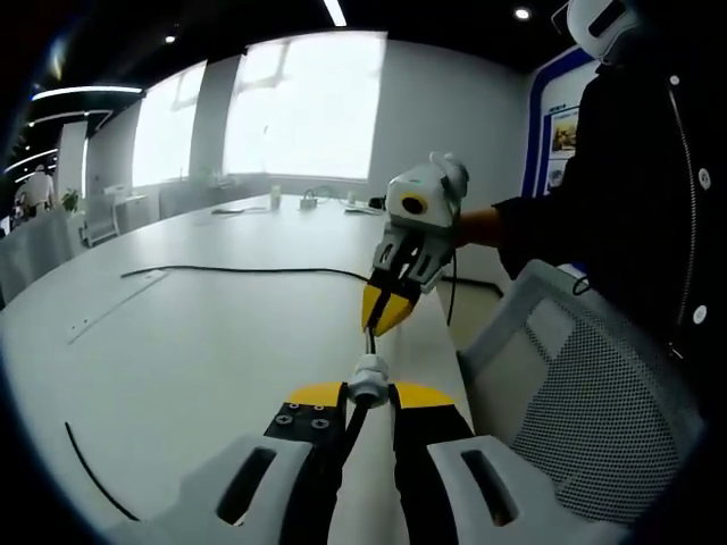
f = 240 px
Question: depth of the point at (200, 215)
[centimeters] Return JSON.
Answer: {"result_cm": 98.6}

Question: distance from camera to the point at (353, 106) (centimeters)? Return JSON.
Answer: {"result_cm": 196.6}

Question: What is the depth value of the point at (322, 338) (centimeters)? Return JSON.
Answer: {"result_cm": 31.2}

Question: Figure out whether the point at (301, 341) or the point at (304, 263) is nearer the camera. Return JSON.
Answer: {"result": "point at (301, 341)"}

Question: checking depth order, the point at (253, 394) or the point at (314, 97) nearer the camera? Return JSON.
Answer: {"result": "point at (253, 394)"}

